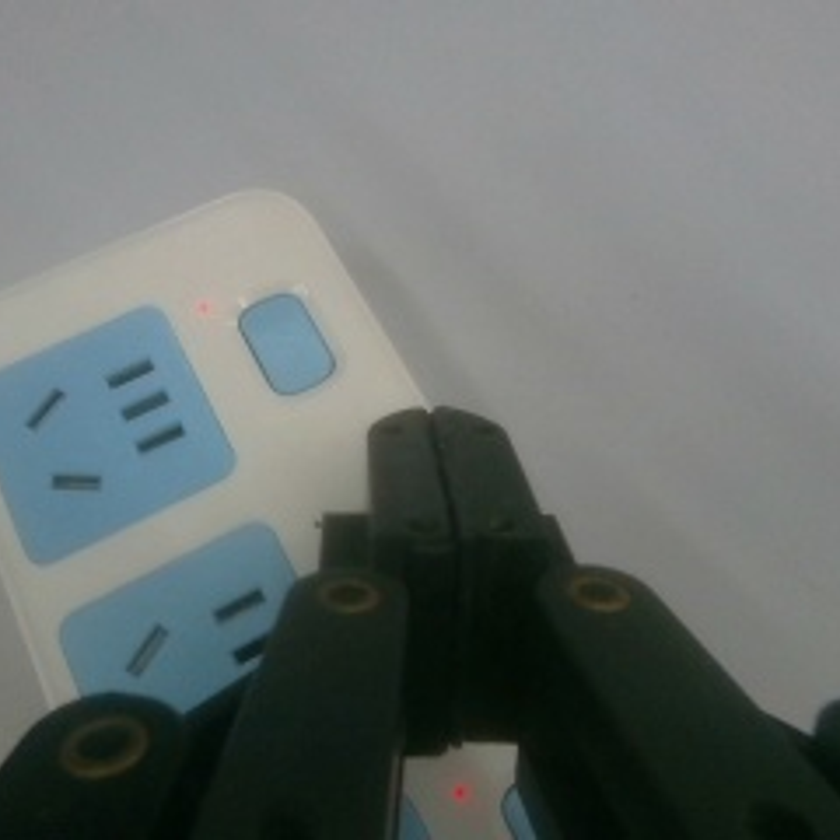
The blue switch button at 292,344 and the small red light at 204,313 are 1.6 centimeters apart.
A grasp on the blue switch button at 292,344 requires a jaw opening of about 1.2 centimeters.
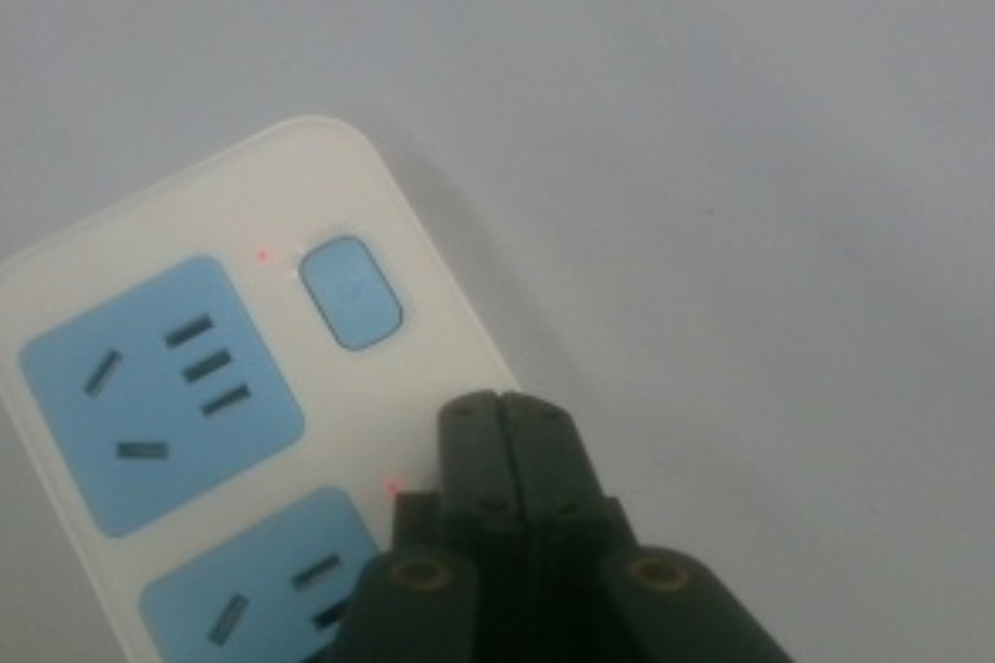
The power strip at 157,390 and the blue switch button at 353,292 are 3.4 centimeters apart.
